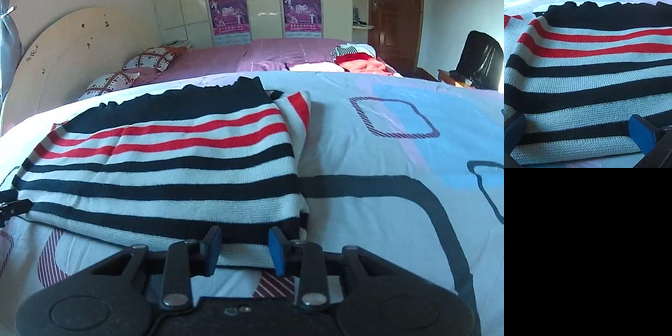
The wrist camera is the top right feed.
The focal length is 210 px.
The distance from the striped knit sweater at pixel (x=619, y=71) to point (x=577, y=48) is 60mm.
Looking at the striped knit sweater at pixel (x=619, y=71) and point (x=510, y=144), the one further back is the striped knit sweater at pixel (x=619, y=71).
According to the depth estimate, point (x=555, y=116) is 151mm from the camera.
